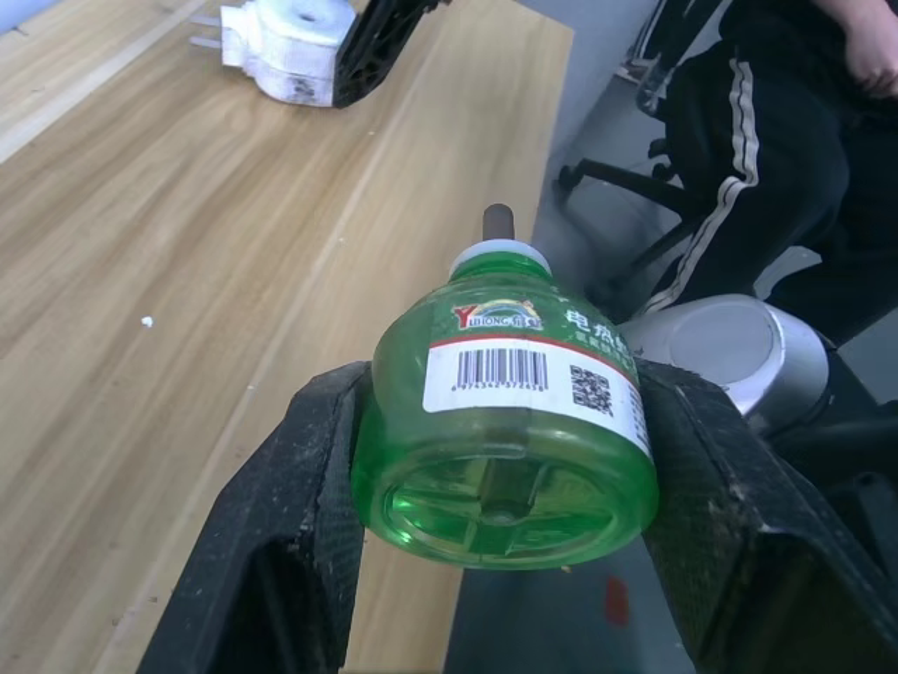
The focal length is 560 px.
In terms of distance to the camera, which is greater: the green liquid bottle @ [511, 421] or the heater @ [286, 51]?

That's the heater.

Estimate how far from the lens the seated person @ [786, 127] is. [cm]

Depth: 85 cm.

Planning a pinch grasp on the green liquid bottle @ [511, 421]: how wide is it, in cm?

Something like 5 cm.

